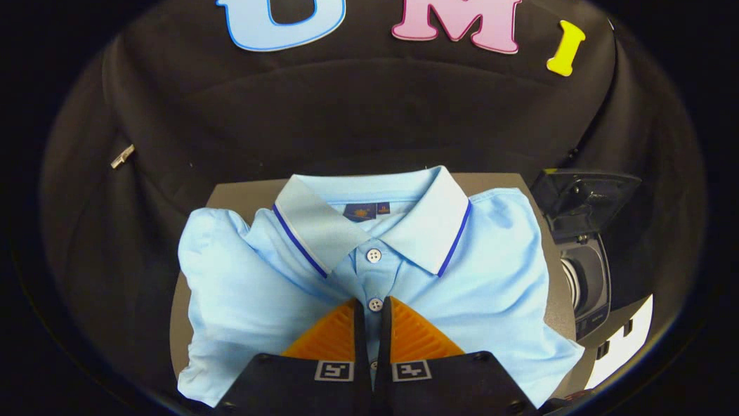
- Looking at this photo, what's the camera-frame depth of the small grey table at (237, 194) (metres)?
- Approximately 0.243 metres
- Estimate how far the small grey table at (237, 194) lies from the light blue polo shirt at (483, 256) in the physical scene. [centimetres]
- Approximately 26.4 centimetres
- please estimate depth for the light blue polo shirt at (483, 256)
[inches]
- Approximately 6.0 inches
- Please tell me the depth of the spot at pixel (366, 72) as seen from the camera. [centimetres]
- Approximately 46.7 centimetres
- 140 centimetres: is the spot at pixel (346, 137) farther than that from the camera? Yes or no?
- No
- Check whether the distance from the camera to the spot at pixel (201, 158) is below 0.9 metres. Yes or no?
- Yes
